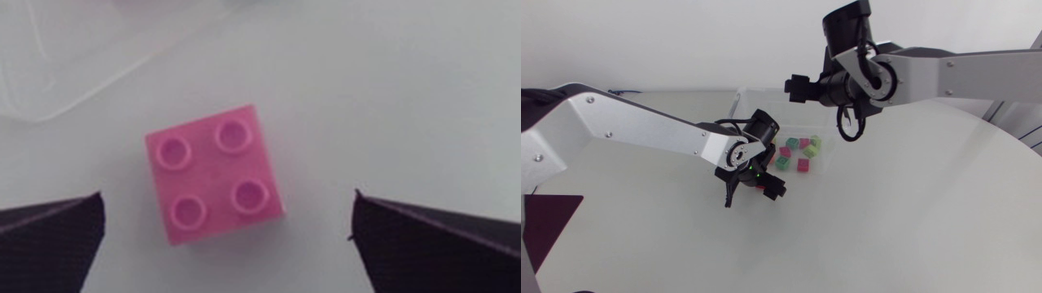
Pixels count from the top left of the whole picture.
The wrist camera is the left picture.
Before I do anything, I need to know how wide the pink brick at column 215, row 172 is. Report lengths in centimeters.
3.1 cm

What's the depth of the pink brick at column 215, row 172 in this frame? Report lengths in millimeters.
112 mm

